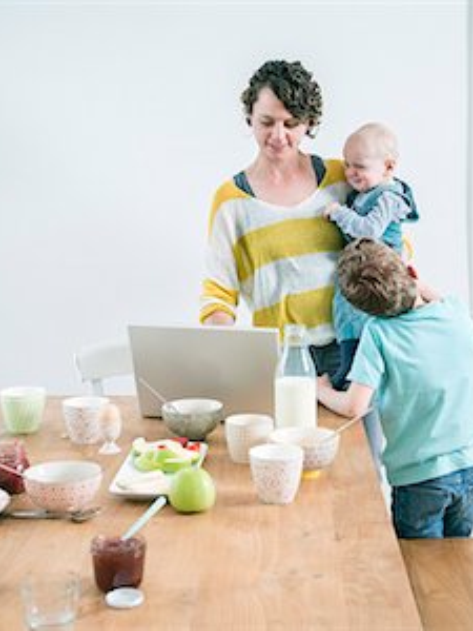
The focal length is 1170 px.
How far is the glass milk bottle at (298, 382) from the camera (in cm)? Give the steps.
Edge pixels: (296, 325), (295, 428)
Physical span parallel to the image plane ≈ 20.1 cm
Apparent span = √((296 - 295)² + (428 - 325)²) = 103 px
Distance = focal length · physical span / apparent span = 1170 · 20.1 / 103 = 228.3 cm
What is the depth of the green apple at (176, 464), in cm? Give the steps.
Edge pixels: (161, 465), (197, 460)
Physical span parallel to the image plane ≈ 6.4 cm
Apparent span = √((197 - 161)² + (465 - 460)²) = 36 px
Distance = focal length · physical span / apparent span = 1170 · 6.4 / 36 = 208.0 cm
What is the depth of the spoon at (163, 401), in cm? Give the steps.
Edge pixels: (137, 378), (180, 410)
Physical span parallel to the image plane ≈ 11.1 cm
Apparent span = √((180 - 137)² + (410 - 378)²) = 54 px
Distance = focal length · physical span / apparent span = 1170 · 11.1 / 54 = 240.5 cm
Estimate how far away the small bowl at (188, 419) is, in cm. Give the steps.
Edge pixels: (161, 417), (222, 417)
Physical span parallel to the image plane ≈ 12.0 cm
Apparent span = 222 - 161 = 61 px
Distance = focal length · physical span / apparent span = 1170 · 12.0 / 61 = 230.2 cm
